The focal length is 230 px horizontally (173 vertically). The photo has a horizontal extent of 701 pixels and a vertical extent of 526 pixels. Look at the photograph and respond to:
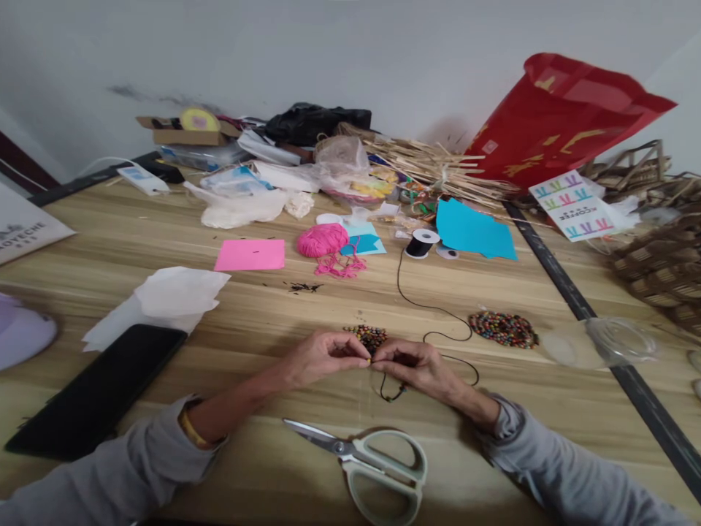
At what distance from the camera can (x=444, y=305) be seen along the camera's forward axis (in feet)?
1.38

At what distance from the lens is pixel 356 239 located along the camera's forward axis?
0.54m

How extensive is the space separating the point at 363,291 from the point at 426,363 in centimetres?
19.0

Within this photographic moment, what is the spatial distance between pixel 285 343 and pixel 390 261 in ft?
0.96

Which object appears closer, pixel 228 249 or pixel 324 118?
pixel 228 249

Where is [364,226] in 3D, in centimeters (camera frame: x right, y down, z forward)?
(3.7, -12.0, 56.9)

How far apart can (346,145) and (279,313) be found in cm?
56.9

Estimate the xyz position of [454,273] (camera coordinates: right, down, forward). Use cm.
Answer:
(22.9, 3.1, 48.7)

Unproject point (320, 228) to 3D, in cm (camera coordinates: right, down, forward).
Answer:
(-6.0, -9.1, 46.1)

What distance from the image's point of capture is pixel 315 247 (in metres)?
0.44

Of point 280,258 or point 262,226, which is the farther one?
point 262,226

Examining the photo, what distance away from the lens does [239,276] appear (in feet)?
1.39

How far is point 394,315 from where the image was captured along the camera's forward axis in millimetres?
389

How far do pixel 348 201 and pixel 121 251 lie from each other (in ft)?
1.59

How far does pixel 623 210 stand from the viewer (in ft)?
2.30

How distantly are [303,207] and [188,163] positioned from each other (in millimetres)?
428

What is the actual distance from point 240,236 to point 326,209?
0.815ft

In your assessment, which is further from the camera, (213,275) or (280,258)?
(280,258)

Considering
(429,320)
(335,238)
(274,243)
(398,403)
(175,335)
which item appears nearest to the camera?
(398,403)

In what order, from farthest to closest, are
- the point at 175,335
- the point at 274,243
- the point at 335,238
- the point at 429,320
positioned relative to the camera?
the point at 274,243 > the point at 335,238 > the point at 429,320 > the point at 175,335

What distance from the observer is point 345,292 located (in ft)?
1.37

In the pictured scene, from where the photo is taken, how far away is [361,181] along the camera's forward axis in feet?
2.04

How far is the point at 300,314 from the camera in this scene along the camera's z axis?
0.37 m
